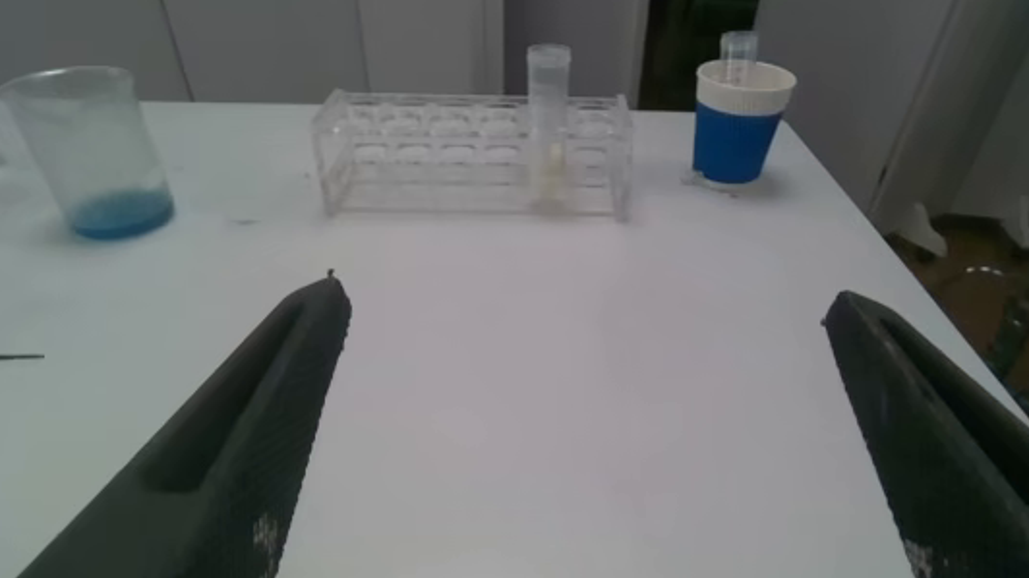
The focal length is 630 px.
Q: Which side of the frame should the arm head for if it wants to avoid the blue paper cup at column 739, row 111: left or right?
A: left
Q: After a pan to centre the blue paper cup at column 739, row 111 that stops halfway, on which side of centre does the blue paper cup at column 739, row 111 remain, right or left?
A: right
